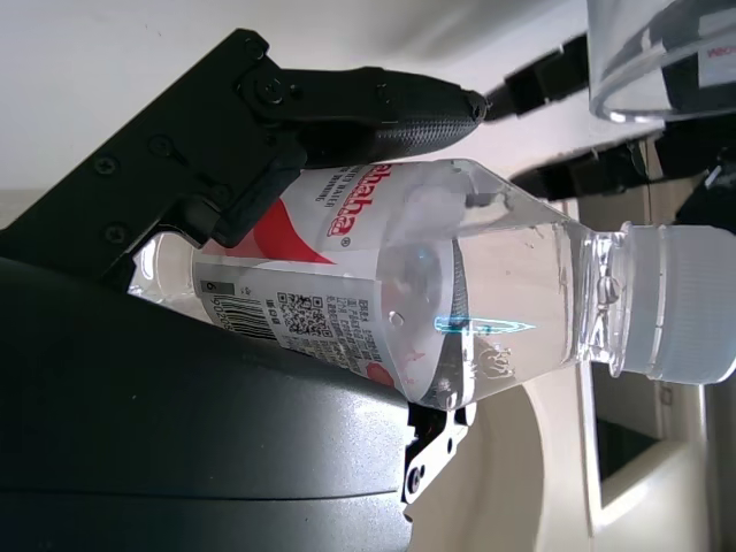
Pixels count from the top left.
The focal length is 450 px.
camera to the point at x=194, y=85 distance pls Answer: 3.1 inches
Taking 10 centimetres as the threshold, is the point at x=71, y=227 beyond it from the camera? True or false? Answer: False
